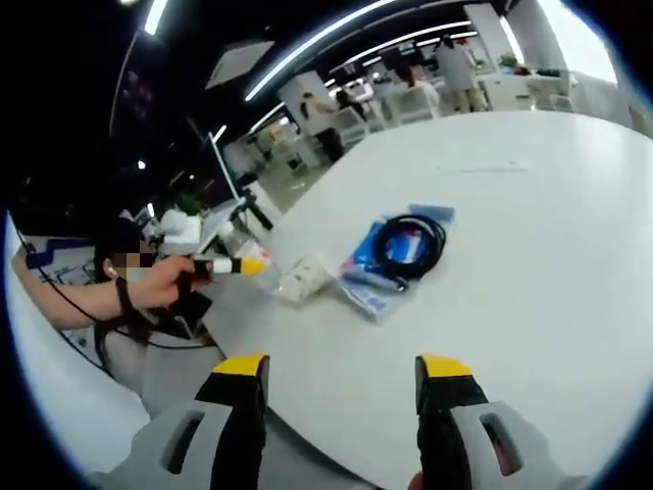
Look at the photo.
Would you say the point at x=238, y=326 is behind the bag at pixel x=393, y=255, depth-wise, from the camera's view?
yes

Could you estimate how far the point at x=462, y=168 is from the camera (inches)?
16.4in

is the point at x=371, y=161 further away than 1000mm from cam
no

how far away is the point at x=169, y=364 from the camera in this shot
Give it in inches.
10.1in

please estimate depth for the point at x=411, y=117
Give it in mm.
2017mm

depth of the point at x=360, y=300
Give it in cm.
28.5cm

